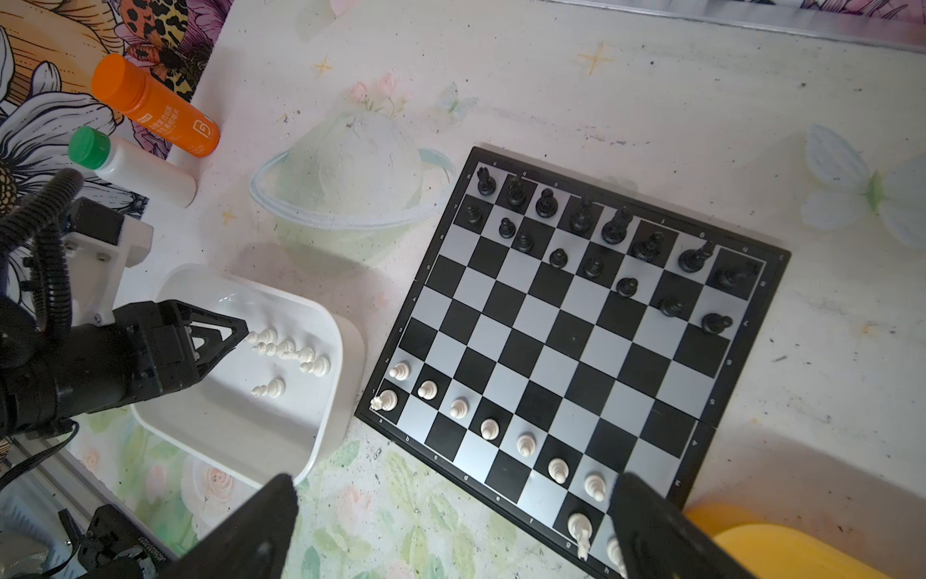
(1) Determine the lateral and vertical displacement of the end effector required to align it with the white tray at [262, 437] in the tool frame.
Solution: 212 millimetres left, 200 millimetres down
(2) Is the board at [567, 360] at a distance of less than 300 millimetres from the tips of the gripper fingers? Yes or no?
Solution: yes
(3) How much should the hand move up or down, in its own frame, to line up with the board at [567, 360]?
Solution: 82 millimetres down
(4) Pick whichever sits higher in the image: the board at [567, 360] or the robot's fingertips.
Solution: the board at [567, 360]
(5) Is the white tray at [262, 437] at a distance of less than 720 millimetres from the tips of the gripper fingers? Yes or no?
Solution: yes
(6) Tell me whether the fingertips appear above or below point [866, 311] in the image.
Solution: below
